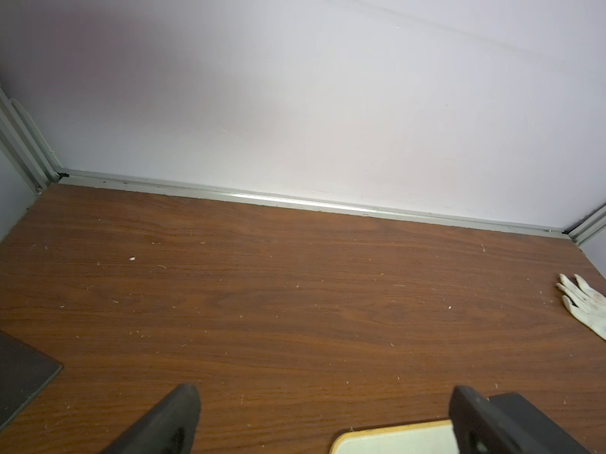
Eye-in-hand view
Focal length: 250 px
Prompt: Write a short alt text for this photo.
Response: A mostly bare brown wood-grain tabletop in front of a white panel, with a white glove-like item at the right edge.

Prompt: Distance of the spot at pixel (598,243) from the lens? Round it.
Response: 21 inches.

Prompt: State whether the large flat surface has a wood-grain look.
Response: Yes, it does.

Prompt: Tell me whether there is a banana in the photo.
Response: No, there isn't.

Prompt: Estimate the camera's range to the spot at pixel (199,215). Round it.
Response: 18 inches.

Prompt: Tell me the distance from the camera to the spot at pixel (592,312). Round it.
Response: 16 inches.

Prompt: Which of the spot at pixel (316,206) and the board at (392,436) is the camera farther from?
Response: The spot at pixel (316,206).

